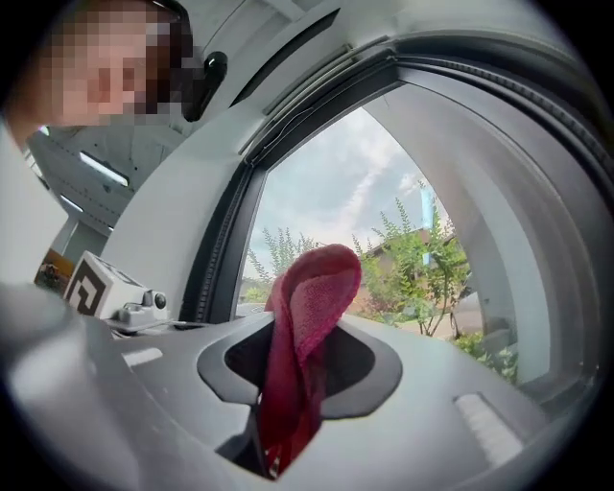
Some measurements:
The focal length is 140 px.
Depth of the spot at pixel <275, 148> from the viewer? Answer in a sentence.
The spot at pixel <275, 148> lies at roughly 50.1 cm from the camera.
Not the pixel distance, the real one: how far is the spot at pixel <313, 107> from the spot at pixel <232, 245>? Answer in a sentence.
In the real scene, the spot at pixel <313, 107> and the spot at pixel <232, 245> are separated by 49.9 cm, point to point.
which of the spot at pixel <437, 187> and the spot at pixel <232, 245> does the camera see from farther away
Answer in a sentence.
Looking at the spot at pixel <437, 187> and the spot at pixel <232, 245>, the one further back is the spot at pixel <437, 187>.
